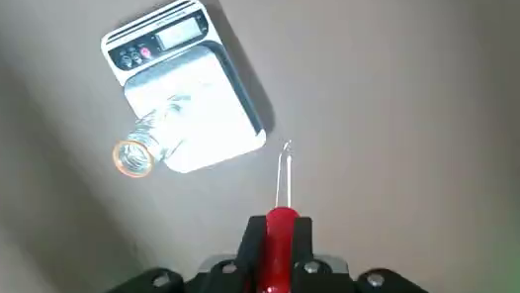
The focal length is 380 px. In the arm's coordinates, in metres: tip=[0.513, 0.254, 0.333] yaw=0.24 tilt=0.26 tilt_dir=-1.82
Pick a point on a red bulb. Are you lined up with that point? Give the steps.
Red bulb: pixel (277, 263)
Where the gripper would land: (329, 55)
Gap right in the image ~ 0.003 m
Gap up in the image ~ 0.009 m, after correcting for the viewing angle (in raw pixels, the point is below the landing spot)
Image right, in the arm's axes = (cos(yaw), sin(yaw)) = (cos(0.24), sin(0.24)) = (0.971, 0.238)
Image up, in the arm's axes = (-sin(yaw), cos(yaw)) = (-0.238, 0.971)
Move = gap right * image right + gap up * image up = 0.003 * (0.971, 0.238) + 0.009 * (-0.238, 0.971) = (0.001, 0.009) m
Goal = tip + move = (0.513, 0.254) + (0.001, 0.009) = (0.514, 0.263) m
Length of the move = sqrt(0.001**2 + 0.009**2) = 0.009 m
Lined up (within 0.02 m)? 0.009 < 0.02, so yes
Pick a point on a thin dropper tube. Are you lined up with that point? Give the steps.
Thin dropper tube: pixel (283, 179)
Where the gripper would land: (329, 55)
Gap right in the image ~ -0.062 m
Gap up in the image ~ -0.176 m
Image right, in the arm's axes = (cos(yaw), sin(yaw)) = (cos(0.24), sin(0.24)) = (0.971, 0.238)
Image up, in the arm's axes = (-sin(yaw), cos(yaw)) = (-0.238, 0.971)
Move = gap right * image right + gap up * image up = -0.062 * (0.971, 0.238) + (-0.176) * (-0.238, 0.971) = (-0.018, -0.186) m
Goal = tip + move = (0.513, 0.254) + (-0.018, -0.186) = (0.495, 0.068) m
Length of the move = sqrt((-0.018)**2 + (-0.186)**2) = 0.187 m
Lined up (within 0.02 m)? 0.187 >= 0.02, so no
